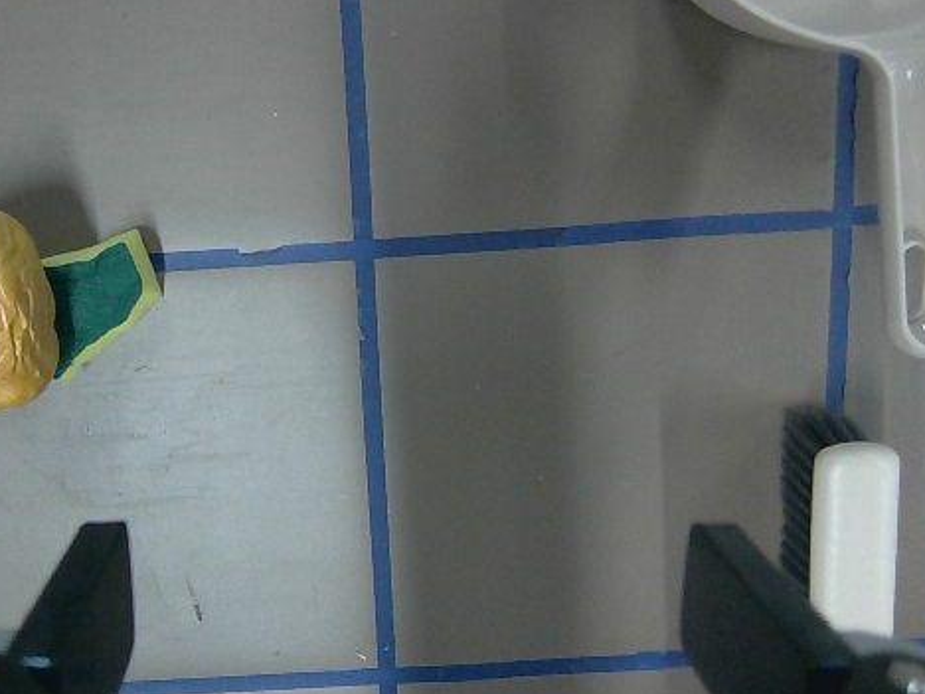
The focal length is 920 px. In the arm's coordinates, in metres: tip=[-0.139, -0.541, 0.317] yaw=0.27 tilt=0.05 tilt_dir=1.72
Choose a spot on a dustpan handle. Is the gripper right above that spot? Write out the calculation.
Dustpan handle: at (914, 84)
Where the gripper would land: (374, 299)
Error right in the image ≈ 0.223 m
Error up in the image ≈ 0.096 m
Image right, in the arm's axes = (cos(yaw), sin(yaw)) = (cos(0.27), sin(0.27)) = (0.964, 0.267)
Image up, in the arm's axes = (-sin(yaw), cos(yaw)) = (-0.267, 0.964)
Move = error right × image right + error up × image up = 0.223 × (0.964, 0.267) + 0.096 × (-0.267, 0.964) = (0.189, 0.152) m
New position = tip + move = (-0.139, -0.541) + (0.189, 0.152) = (0.050, -0.389) m
Length of the move = √(0.189² + 0.152²) = 0.243 m
Lined up (within 0.02 m)? 0.243 ≥ 0.02, so no
